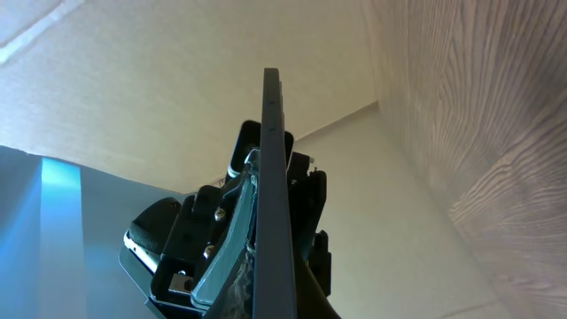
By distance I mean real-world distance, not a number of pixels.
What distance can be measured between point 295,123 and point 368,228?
390mm

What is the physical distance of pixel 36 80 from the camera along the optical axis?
486 millimetres

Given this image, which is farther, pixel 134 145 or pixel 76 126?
pixel 134 145

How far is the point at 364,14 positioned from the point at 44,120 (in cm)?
67.3

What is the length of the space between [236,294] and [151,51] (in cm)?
54.5

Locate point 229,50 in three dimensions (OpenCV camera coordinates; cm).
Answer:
(-10.2, -21.0, 56.2)

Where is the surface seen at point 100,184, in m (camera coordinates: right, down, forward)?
(-0.759, 0.112, 1.202)

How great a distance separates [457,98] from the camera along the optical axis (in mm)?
381

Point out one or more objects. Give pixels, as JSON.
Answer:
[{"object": "dark slab", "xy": [275, 178]}]

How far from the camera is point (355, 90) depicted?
0.83 meters

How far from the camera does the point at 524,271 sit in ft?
1.55

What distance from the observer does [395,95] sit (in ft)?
2.21

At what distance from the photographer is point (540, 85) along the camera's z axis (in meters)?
0.23

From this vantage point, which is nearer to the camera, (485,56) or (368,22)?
(485,56)

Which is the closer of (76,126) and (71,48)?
(71,48)

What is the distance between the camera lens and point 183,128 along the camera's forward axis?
724 mm

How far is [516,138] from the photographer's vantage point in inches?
11.82

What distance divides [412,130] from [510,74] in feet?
1.46
